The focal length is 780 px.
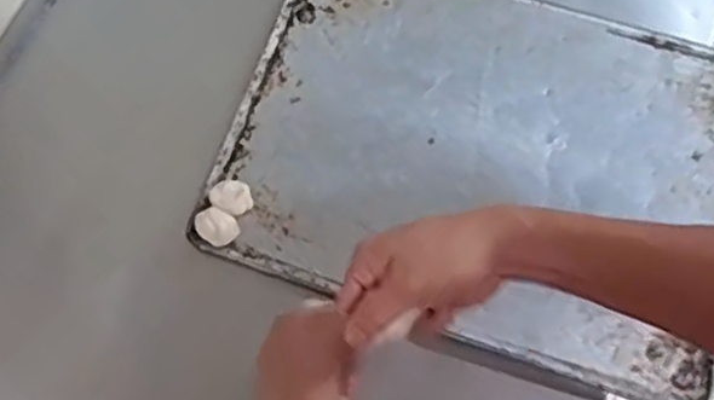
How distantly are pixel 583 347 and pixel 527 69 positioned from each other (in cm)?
25.8

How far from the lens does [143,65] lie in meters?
0.807

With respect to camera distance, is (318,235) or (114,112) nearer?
(318,235)

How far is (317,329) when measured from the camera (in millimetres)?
545

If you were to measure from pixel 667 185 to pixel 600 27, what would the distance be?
0.530 feet

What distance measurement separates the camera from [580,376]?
0.650 meters

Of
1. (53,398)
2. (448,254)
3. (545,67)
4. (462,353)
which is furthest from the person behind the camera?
(545,67)

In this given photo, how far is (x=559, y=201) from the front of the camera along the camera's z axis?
0.701 m

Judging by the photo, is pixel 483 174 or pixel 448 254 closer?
pixel 448 254

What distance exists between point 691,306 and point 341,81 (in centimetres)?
37.6

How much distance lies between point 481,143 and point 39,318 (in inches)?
15.96

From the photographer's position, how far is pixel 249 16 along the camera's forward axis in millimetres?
851

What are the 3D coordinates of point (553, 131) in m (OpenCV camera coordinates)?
(0.181, -0.064, 0.723)

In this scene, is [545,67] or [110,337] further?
[545,67]

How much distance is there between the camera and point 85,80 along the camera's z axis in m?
0.769

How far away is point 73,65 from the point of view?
0.760 m

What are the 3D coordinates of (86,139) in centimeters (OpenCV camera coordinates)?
(-27.5, -6.1, 77.3)

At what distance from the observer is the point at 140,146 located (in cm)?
80.9

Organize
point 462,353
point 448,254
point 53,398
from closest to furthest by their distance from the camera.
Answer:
point 448,254 < point 53,398 < point 462,353

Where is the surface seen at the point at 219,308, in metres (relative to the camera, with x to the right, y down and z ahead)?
(-0.117, 0.092, 0.657)

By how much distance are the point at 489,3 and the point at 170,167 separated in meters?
0.373

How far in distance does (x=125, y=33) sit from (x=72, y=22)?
0.182 feet

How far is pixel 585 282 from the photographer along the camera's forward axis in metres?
0.484
